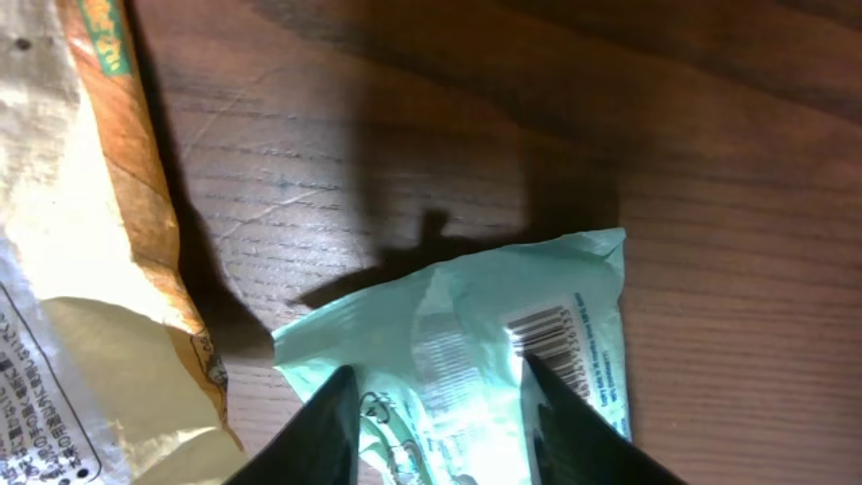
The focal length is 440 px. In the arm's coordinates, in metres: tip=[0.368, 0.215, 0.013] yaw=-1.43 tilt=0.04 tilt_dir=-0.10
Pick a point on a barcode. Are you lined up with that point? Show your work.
Barcode: at (543, 334)
Where the gripper would land: (426, 394)
Offset right in the image ~ 0.026 m
Offset up in the image ~ 0.013 m
Image right, in the arm's axes = (cos(yaw), sin(yaw)) = (cos(-1.43), sin(-1.43)) = (0.140, -0.990)
Image up, in the arm's axes = (-sin(yaw), cos(yaw)) = (0.990, 0.140)
Move = offset right * image right + offset up * image up = 0.026 * (0.140, -0.990) + 0.013 * (0.990, 0.140) = (0.017, -0.024) m
Goal = tip + move = (0.368, 0.215) + (0.017, -0.024) = (0.385, 0.191) m
Distance to move = sqrt(0.017**2 + (-0.024)**2) = 0.029 m
Lined up (within 0.02 m)? 0.029 >= 0.02, so no
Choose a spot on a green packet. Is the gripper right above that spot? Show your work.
Green packet: at (433, 332)
Where the gripper would land: (426, 394)
Offset right in the image ~ 0.002 m
Offset up in the image ~ 0.013 m
Image right, in the arm's axes = (cos(yaw), sin(yaw)) = (cos(-1.43), sin(-1.43)) = (0.140, -0.990)
Image up, in the arm's axes = (-sin(yaw), cos(yaw)) = (0.990, 0.140)
Move = offset right * image right + offset up * image up = 0.002 * (0.140, -0.990) + 0.013 * (0.990, 0.140) = (0.013, 0.000) m
Goal = tip + move = (0.368, 0.215) + (0.013, 0.000) = (0.381, 0.215) m
Distance to move = sqrt(0.013**2 + 0.000**2) = 0.013 m
Lined up (within 0.02 m)? 0.013 < 0.02, so yes
